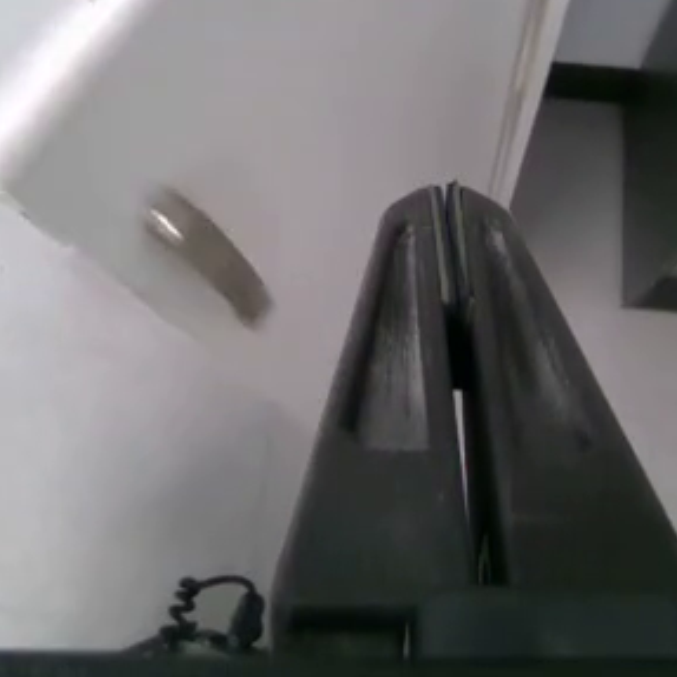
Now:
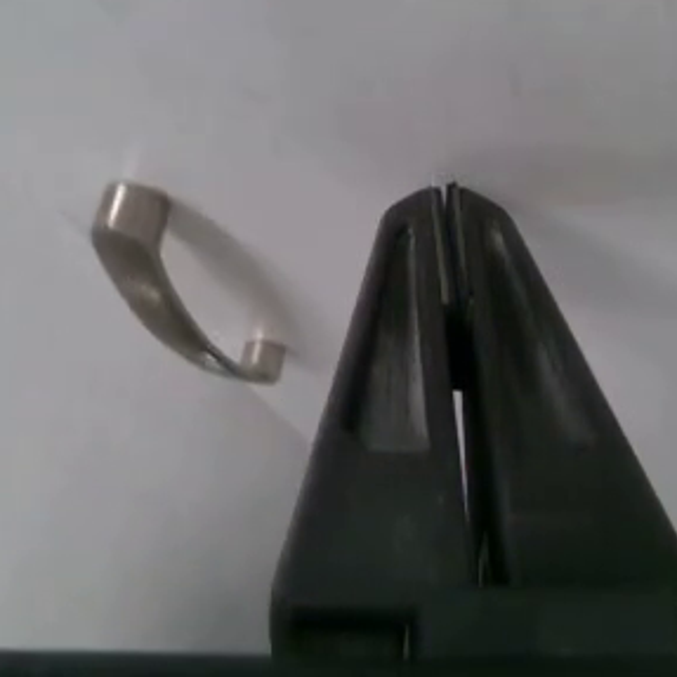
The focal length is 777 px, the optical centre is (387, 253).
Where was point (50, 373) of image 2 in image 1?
out of view
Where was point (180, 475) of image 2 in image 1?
[70, 371]
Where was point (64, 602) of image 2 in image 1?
[1, 513]
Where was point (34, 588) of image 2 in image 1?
out of view
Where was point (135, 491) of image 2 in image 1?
[34, 400]
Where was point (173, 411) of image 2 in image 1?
[45, 321]
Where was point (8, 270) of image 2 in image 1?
out of view
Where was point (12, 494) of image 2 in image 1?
out of view
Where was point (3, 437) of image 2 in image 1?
out of view
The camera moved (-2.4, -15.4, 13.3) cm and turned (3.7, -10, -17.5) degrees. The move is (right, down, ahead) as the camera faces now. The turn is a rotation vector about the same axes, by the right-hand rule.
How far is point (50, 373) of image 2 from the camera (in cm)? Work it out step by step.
Same point in image 1: out of view, so can't triangulate
Depth by eye ≈ 102.3 cm
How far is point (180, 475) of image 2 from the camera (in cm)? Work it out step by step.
Same point in image 1: (70, 371)
Lens distortion: small
Corrected for the turn = (70, 371) rotated by (-3.7, 10, 17.5) degrees = (189, 338)
Disparity in y = 338 − 475 = -137 px
Pixels from centre = 338 − 253 = 85 px
Depth = (focal length × move down − pixels from centre × move ahead) / disparity = (777 × (-15.4) − 85 × 13.3) / (-137) = (-11965.8 − 1130.5) / (-137) = -13096.3 / (-137) = 95.6 cm
